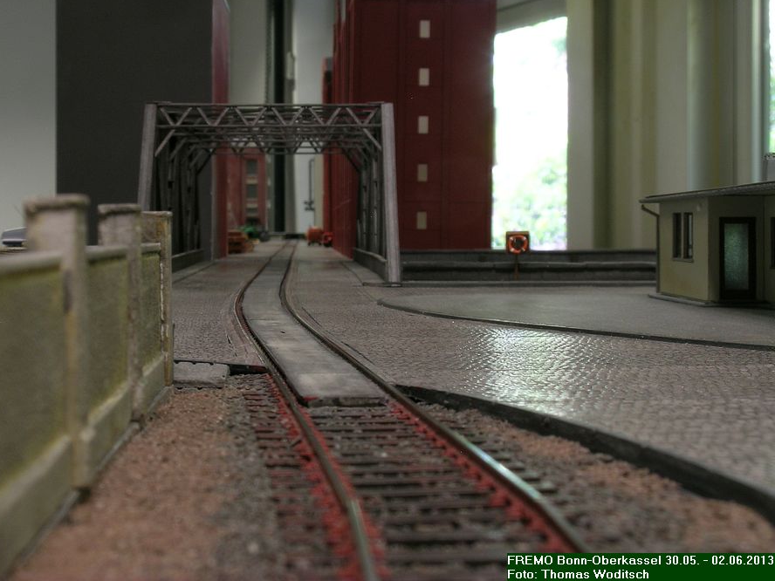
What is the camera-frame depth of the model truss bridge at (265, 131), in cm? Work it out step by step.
Edge pixels: (137, 192), (397, 192)
True size across the view ~ 14.8 cm
Size in the image = 397 - 137 = 260 px
Focal length ~ 1370 px
Depth = focal length * true size / size in the image = 1370 * 14.8 / 260 = 78.0 cm
